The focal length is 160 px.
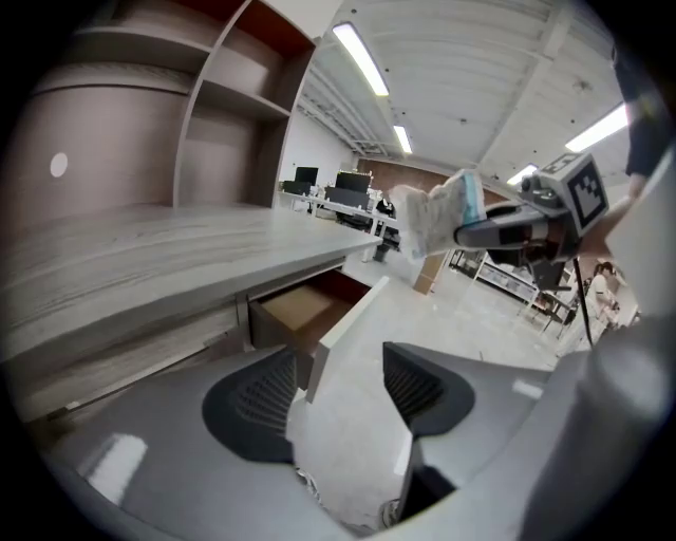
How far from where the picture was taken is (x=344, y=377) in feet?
2.48

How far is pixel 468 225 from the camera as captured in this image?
0.507ft

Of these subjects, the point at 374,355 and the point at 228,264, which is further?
the point at 374,355

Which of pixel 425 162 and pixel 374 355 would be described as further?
pixel 425 162

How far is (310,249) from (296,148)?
13.746 feet

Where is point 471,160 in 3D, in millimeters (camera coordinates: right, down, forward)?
(3288, -2714, 2819)

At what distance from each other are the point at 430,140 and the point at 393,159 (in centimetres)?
163.1

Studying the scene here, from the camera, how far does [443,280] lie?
8.659 feet

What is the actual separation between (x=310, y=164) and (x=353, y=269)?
325.7 centimetres

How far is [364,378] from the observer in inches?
30.31

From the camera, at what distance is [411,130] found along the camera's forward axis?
9.038ft

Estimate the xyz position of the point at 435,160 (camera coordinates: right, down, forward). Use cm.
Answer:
(279.1, -316.8, 369.3)

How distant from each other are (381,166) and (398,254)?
3.14 meters

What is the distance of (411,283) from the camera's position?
2.18m

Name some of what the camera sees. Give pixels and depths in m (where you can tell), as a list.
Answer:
- grey wood-grain desk (160, 254)
- desk drawer (306, 312): 0.260 m

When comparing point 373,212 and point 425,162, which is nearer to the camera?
point 373,212

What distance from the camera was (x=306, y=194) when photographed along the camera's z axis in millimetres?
2885

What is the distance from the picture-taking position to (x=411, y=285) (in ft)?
6.88
